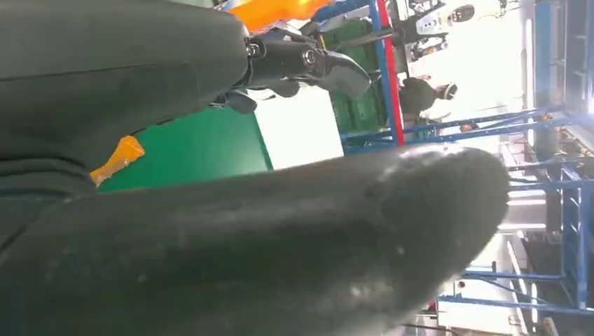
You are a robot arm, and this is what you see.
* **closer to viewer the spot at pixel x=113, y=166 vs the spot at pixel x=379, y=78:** the spot at pixel x=113, y=166
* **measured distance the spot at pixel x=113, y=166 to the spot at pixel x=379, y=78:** 2.28 meters
